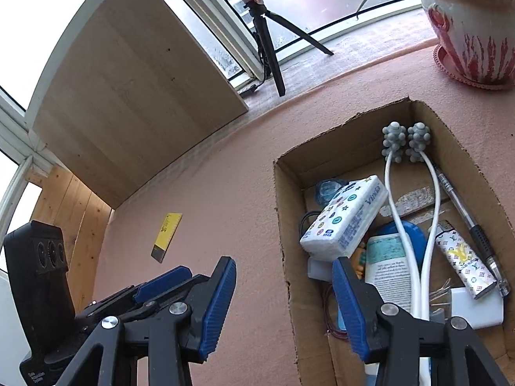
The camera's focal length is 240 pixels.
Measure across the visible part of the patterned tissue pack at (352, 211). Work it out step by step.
Physical size ≈ 8.5 cm
Opposite edges: (315, 259), (379, 179)
Apparent size = √((379 - 315)² + (259 - 179)²) = 102 px
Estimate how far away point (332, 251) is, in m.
0.172
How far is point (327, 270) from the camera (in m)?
0.209
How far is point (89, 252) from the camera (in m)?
0.542
